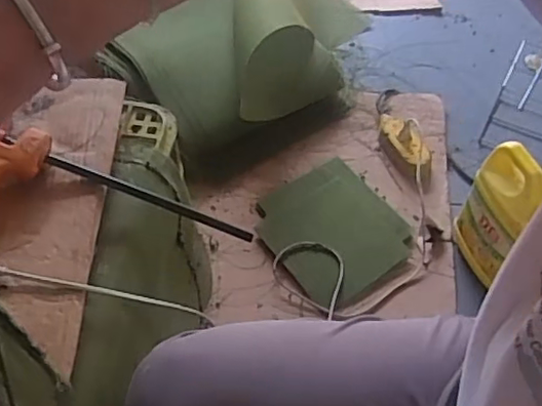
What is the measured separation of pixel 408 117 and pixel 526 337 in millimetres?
904

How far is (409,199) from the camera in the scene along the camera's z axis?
1.051 meters

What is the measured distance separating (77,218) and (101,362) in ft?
0.471

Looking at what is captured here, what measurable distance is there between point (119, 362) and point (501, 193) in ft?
1.806

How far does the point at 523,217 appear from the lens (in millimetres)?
824

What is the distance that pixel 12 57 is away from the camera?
0.885 ft

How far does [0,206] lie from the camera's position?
0.629m

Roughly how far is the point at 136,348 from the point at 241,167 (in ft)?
1.629

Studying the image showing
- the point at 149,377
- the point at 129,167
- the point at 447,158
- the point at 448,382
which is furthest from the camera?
the point at 447,158

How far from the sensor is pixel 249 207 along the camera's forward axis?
1.038 meters

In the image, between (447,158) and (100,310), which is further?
(447,158)

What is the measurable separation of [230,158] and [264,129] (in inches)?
3.01

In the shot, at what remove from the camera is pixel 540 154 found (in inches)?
45.05

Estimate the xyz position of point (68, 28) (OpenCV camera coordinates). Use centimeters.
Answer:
(-9.8, -8.4, 29.9)

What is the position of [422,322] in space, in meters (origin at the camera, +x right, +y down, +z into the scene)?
(0.126, 0.100, 0.522)

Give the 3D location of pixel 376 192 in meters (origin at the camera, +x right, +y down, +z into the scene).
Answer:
(0.180, -0.018, 1.068)

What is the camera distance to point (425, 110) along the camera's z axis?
1158 millimetres

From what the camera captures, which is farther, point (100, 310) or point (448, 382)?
point (100, 310)

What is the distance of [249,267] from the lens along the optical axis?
97.6cm

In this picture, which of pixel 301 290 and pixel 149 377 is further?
pixel 301 290

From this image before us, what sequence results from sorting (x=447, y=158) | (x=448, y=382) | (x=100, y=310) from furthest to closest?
(x=447, y=158) → (x=100, y=310) → (x=448, y=382)

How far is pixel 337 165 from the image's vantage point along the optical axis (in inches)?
42.68

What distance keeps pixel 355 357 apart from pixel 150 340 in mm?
265
